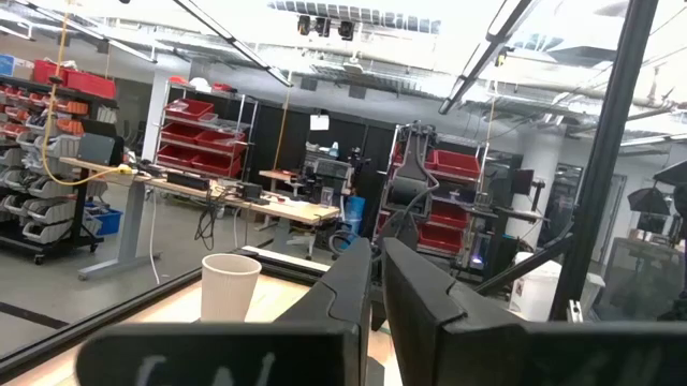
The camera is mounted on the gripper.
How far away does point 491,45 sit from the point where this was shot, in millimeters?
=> 3230 mm.
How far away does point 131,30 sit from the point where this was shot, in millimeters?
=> 4966 mm.
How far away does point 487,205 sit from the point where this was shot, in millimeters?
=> 3712 mm.
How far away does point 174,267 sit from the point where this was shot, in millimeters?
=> 2864 mm.
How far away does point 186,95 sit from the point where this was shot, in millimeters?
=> 4936 mm.
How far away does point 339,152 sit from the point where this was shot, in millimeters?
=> 4725 mm.
